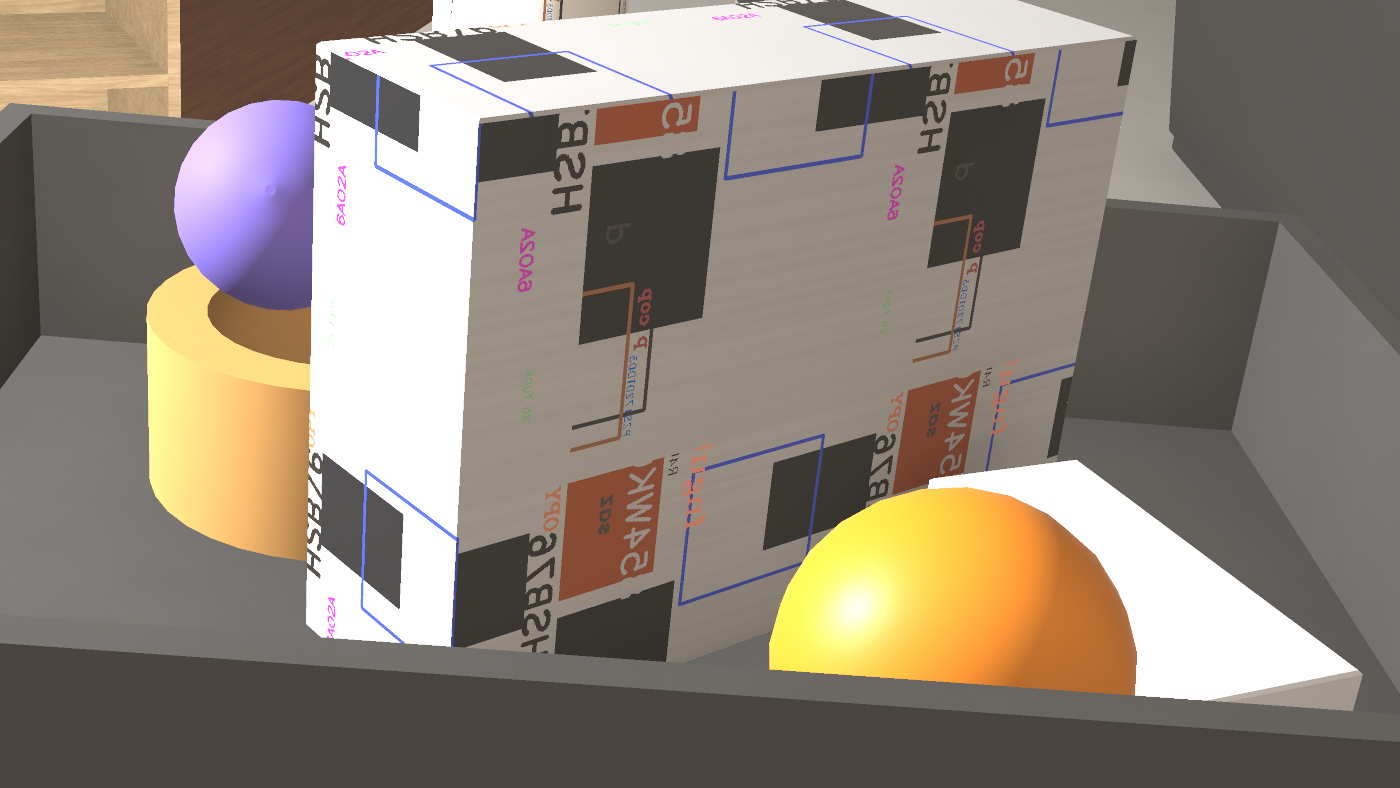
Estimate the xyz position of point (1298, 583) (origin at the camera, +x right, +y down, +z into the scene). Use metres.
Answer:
(0.166, 0.053, 0.541)

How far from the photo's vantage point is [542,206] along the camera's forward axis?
38.9 cm

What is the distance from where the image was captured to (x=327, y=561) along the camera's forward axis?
1.492 ft

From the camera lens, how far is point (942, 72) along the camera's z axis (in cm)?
45.1

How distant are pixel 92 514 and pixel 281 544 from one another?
0.178 feet

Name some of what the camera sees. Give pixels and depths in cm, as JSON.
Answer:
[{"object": "ball", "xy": [252, 204], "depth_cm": 50.0}]

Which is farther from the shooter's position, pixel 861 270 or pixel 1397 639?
pixel 1397 639

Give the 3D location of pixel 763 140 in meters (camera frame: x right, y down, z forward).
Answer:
(0.014, -0.055, 0.422)

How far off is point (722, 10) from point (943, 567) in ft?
0.54

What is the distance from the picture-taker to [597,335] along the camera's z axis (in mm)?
412

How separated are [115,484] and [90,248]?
0.10 metres

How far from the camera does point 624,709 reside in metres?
0.33

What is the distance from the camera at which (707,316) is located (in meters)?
0.43

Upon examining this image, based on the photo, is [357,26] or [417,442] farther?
[357,26]

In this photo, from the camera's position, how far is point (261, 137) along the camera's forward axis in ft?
1.65

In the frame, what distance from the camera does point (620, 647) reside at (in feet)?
1.49

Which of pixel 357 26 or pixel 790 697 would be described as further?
pixel 357 26

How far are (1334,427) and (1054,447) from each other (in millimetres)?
81
